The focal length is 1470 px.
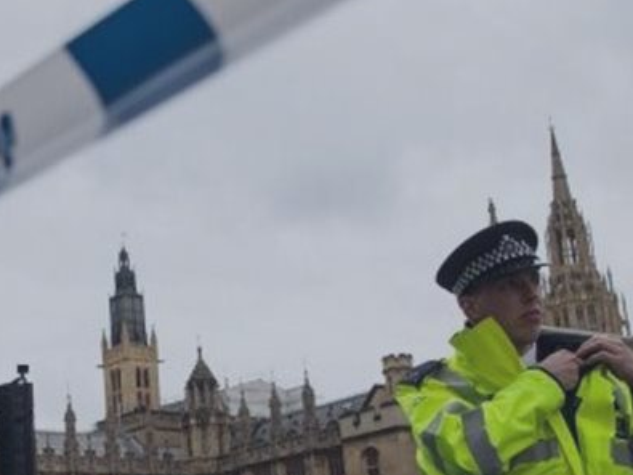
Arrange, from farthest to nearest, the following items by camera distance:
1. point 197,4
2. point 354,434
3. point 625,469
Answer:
1. point 354,434
2. point 625,469
3. point 197,4

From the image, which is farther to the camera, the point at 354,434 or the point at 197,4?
the point at 354,434

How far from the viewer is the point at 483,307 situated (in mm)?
3711

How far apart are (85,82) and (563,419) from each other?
152 cm

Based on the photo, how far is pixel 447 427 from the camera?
321cm

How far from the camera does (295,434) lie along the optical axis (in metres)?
71.6

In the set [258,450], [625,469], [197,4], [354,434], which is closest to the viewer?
[197,4]

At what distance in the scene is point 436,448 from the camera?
128 inches

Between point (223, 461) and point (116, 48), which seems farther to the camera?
point (223, 461)

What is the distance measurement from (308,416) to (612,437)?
224ft

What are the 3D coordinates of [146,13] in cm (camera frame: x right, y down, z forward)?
(-26, -35, 226)

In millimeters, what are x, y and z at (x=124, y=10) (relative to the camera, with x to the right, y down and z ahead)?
(-305, -360, 2316)

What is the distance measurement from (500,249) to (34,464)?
4597mm

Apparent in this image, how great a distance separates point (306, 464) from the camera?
6999 centimetres

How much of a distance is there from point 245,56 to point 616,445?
5.67ft

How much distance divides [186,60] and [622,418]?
192cm

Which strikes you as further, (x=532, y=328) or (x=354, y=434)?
(x=354, y=434)

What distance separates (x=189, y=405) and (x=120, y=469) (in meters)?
5.51

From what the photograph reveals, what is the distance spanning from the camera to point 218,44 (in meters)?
2.13

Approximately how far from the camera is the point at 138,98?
224cm

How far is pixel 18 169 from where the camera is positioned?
2543 millimetres

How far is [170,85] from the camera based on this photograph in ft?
7.22

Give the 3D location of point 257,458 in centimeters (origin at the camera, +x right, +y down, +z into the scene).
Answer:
(-297, 1102, 7342)
